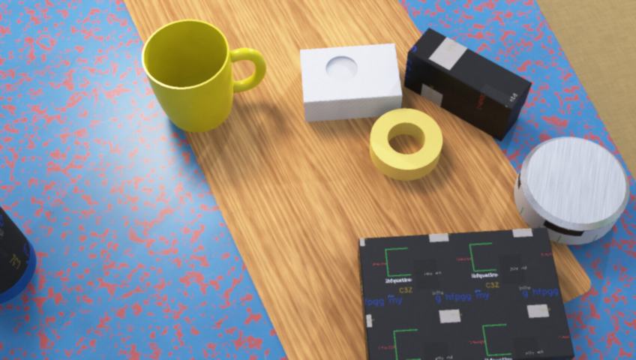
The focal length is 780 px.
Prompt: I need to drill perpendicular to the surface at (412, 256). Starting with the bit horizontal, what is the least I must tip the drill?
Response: About 90°

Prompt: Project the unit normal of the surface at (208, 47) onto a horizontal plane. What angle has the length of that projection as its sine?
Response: About 87°

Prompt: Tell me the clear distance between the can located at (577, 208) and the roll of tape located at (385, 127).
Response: About 6.6 centimeters

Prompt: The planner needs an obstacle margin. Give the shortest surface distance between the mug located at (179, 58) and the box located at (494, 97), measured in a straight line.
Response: About 12.1 centimeters

